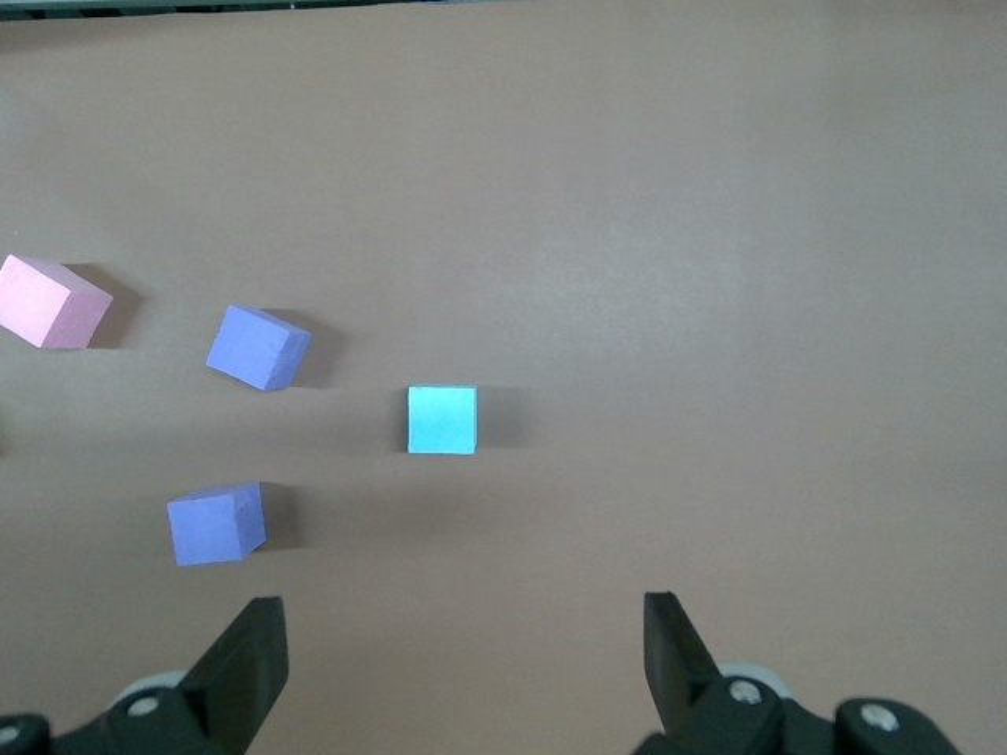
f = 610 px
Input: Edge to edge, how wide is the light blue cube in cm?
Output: 6.3 cm.
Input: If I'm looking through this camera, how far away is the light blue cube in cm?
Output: 53.8 cm.
